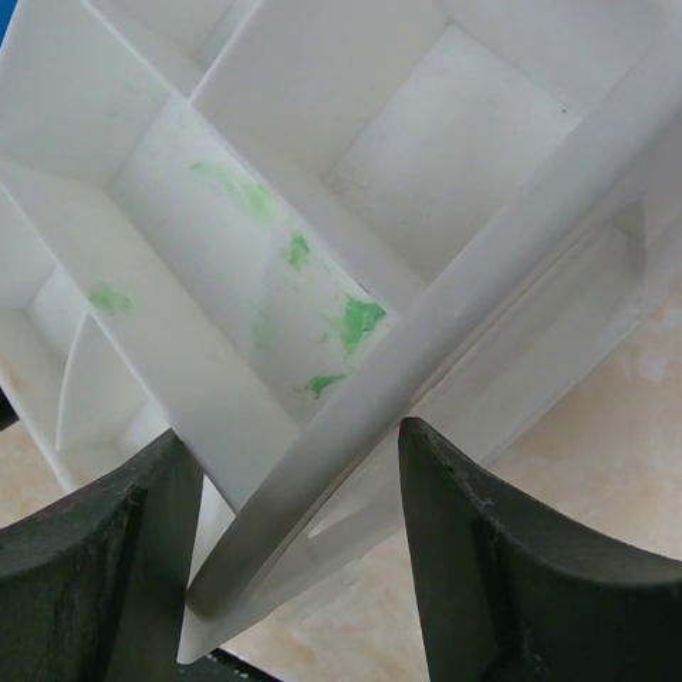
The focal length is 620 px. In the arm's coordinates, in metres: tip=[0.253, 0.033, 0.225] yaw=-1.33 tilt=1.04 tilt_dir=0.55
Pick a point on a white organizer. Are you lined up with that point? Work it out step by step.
White organizer: pixel (404, 159)
Where the gripper would land if it went straight down: (484, 416)
Gap right in the image ≈ 0.019 m (measured in the arm's xy plane; from this camera angle, the point appears left of the landing spot)
Gap up in the image ≈ 0.073 m
Image right, in the arm's axes = (cos(yaw), sin(yaw)) = (cos(-1.33), sin(-1.33)) = (0.238, -0.971)
Image up, in the arm's axes = (-sin(yaw), cos(yaw)) = (0.971, 0.238)
Move = gap right × image right + gap up × image up = 0.019 × (0.238, -0.971) + 0.073 × (0.971, 0.238) = (0.075, -0.001) m
Goal = tip + move = (0.253, 0.033) + (0.075, -0.001) = (0.328, 0.032) m
Distance to move = √(0.075² + (-0.001)²) = 0.075 m
Lined up (within 0.02 m)? 0.075 ≥ 0.02, so no
